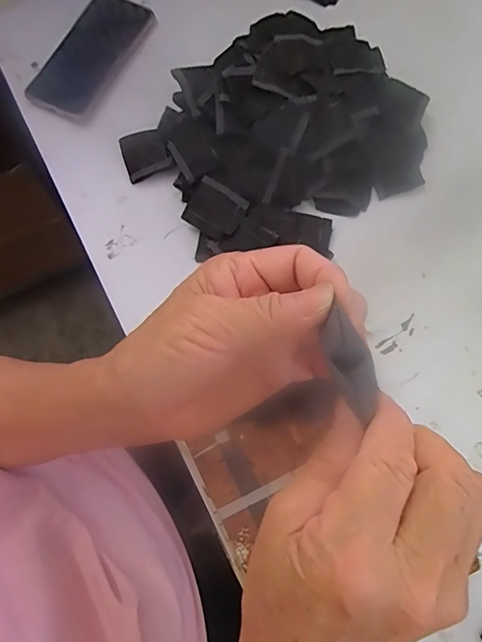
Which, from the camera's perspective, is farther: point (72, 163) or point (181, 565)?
point (72, 163)

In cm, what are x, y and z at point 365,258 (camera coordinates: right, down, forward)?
(12.6, -6.1, 45.0)

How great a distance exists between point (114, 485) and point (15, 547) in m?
0.13

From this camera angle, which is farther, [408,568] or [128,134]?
[128,134]

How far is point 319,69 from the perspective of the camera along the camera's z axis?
1.513 feet

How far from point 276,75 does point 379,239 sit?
7.46 inches

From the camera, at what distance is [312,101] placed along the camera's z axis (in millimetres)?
443

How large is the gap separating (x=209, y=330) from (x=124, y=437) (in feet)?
0.28

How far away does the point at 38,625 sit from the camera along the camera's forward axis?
0.780 ft

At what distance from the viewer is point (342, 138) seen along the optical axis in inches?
17.88

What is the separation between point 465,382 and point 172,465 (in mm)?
287

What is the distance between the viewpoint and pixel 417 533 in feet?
0.44

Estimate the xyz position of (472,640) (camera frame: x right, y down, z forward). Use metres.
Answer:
(0.192, 0.264, 0.339)

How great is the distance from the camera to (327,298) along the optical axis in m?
0.17

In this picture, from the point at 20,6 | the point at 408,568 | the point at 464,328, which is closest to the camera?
the point at 408,568

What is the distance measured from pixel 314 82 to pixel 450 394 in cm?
32.6

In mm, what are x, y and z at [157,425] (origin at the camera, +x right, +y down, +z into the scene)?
(-39, 49, 203)

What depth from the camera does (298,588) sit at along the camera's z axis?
133mm

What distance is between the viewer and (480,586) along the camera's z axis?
0.35m

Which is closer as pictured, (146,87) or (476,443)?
(476,443)

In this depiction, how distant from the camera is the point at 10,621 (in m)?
0.23

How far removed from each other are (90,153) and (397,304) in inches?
14.16

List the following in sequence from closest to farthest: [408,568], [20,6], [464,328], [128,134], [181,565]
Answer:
1. [408,568]
2. [181,565]
3. [464,328]
4. [128,134]
5. [20,6]
